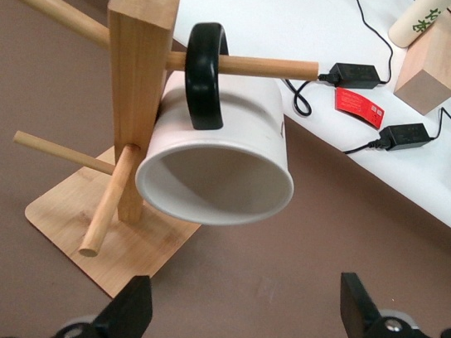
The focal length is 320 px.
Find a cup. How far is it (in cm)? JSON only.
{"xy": [215, 160], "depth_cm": 23.5}
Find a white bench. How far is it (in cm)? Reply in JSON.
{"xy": [273, 7], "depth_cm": 71.3}
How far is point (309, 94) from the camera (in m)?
0.639
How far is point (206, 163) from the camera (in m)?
0.235
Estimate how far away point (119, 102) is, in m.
0.181
